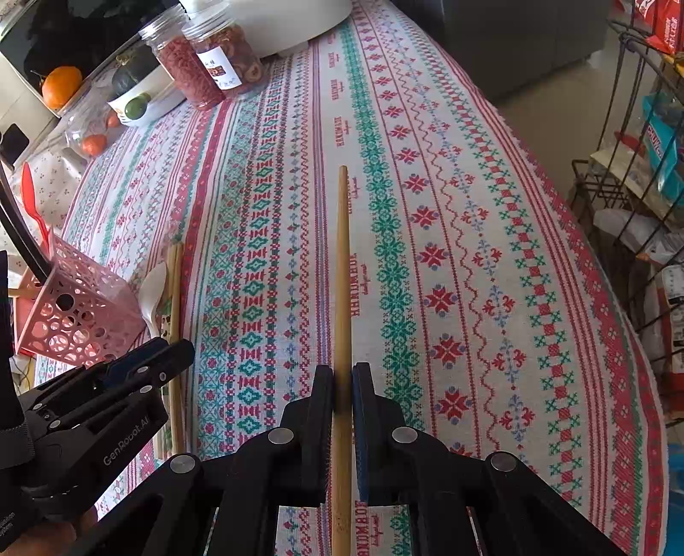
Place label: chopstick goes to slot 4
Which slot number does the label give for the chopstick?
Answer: The label gives slot 4 for the chopstick.
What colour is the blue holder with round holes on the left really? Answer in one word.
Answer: Pink
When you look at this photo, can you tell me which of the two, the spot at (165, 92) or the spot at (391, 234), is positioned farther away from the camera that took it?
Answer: The spot at (165, 92)
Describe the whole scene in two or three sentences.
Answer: A black gripper holds a long, thin wooden stick over a table covered with a patterned red, green and white cloth. On the left are a holder with utensils, a spoon and more sticks, with jars and some fruit or vegetables further back. A black wire rack holding various packages stands on the right.
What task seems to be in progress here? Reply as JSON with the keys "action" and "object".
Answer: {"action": "picking up or holding with a gripper", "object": "wooden chopstick"}
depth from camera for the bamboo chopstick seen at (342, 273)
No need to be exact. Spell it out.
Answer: Fifteen centimetres
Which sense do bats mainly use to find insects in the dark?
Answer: Hearing, through echolocation
